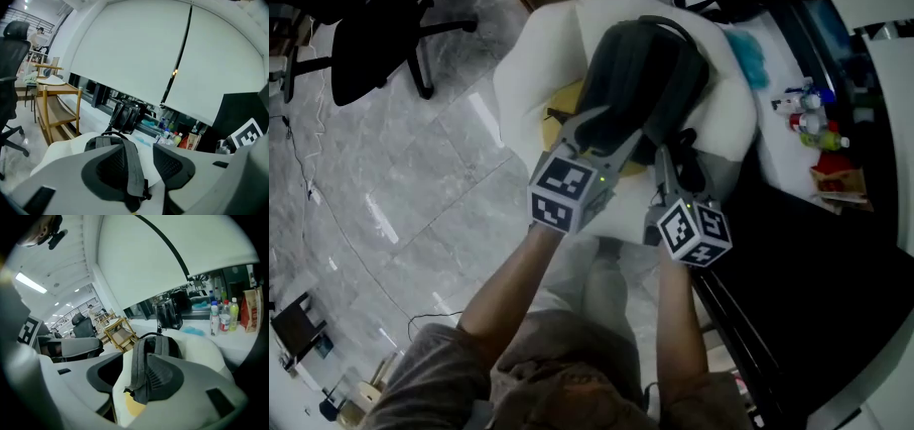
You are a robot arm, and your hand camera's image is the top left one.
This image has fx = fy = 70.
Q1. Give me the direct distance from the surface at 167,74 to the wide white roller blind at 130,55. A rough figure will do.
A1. Close to 44 cm.

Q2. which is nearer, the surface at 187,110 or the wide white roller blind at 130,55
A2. I'd say the surface at 187,110.

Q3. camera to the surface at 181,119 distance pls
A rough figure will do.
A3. Somewhere near 99 cm.

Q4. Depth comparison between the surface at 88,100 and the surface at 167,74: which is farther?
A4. The surface at 88,100, it's more distant.

